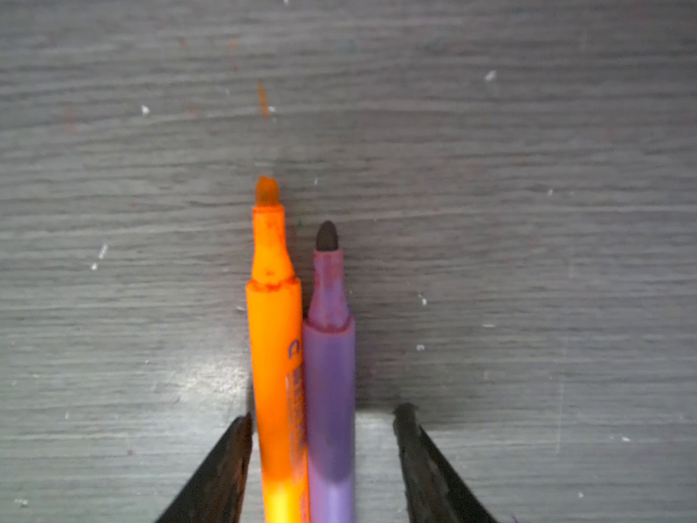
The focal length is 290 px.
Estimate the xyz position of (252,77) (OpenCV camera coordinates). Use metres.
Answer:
(-0.025, -0.044, 0.074)

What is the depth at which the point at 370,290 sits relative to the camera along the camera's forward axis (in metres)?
0.088

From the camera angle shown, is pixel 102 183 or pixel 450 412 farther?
pixel 450 412

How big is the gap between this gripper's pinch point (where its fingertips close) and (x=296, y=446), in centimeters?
1.3

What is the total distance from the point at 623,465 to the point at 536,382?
4.7 cm

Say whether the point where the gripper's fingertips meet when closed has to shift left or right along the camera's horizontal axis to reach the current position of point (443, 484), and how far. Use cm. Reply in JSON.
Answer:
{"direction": "right", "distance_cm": 2.9}

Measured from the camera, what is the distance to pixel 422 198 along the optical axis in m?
0.083

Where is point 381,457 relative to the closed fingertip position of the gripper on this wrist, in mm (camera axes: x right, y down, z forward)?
(19, 13, 9)

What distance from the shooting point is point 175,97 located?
73mm

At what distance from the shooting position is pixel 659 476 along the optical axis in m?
0.111

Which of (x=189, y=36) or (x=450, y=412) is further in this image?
(x=450, y=412)

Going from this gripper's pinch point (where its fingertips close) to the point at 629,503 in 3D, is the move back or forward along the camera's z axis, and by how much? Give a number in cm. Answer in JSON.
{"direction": "forward", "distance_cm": 2.0}

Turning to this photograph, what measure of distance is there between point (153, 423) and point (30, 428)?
4.4 cm

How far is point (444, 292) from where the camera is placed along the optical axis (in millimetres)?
90

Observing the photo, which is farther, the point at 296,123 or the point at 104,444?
the point at 104,444

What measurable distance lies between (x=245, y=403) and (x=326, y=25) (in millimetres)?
106

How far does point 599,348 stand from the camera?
0.098 meters

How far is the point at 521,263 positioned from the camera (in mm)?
89

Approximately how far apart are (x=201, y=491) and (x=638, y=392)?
0.440 feet

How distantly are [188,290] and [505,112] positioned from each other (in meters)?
0.100

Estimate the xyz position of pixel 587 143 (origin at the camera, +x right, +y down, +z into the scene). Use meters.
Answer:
(0.063, -0.029, 0.083)

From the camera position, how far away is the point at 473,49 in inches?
2.98

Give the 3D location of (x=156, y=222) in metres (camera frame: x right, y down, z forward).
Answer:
(-0.055, -0.011, 0.080)

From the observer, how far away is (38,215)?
0.255ft

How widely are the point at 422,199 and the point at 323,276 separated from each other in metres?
0.035
